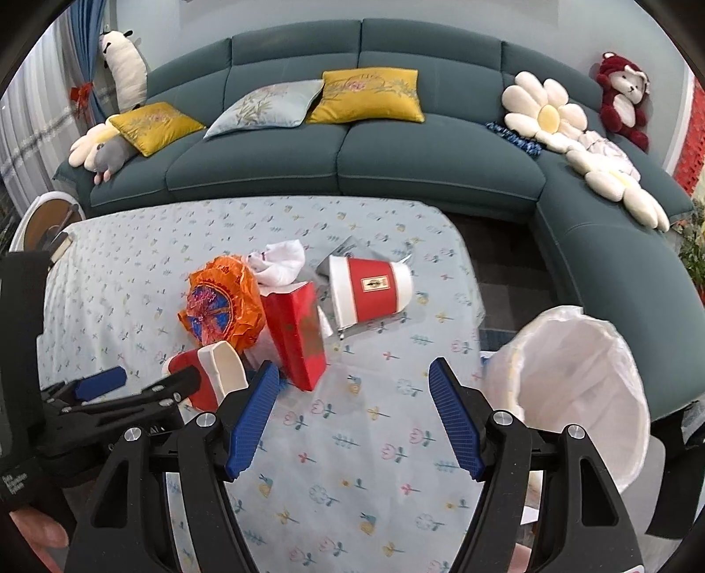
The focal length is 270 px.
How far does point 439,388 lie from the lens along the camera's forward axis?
106 millimetres

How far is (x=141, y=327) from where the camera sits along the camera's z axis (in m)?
0.302

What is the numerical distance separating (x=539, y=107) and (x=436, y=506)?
149.9cm

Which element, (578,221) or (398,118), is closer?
(578,221)

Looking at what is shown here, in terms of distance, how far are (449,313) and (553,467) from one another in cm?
25.5

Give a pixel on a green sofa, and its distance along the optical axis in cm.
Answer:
(353,154), 75.9 cm

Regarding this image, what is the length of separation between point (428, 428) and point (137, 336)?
38.5 cm

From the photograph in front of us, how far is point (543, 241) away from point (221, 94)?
63.94 inches

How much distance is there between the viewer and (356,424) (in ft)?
0.776

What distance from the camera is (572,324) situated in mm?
274

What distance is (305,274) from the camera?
0.354 metres

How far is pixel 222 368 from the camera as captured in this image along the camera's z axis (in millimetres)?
206

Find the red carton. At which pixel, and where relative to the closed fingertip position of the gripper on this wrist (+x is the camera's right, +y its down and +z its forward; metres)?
(298, 335), offset (-0.046, -0.005, 0.086)

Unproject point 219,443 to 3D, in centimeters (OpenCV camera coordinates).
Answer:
(-4.3, 4.7, 7.1)

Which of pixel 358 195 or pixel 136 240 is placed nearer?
pixel 136 240

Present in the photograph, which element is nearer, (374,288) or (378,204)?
(374,288)

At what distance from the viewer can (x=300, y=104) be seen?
84.1 cm

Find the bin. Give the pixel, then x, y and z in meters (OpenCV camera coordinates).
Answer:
(582,384), at (0.350, 0.134, 0.295)

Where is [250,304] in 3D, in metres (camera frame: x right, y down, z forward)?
(-0.101, 0.007, 0.253)

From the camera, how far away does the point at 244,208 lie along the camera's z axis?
1.516 feet
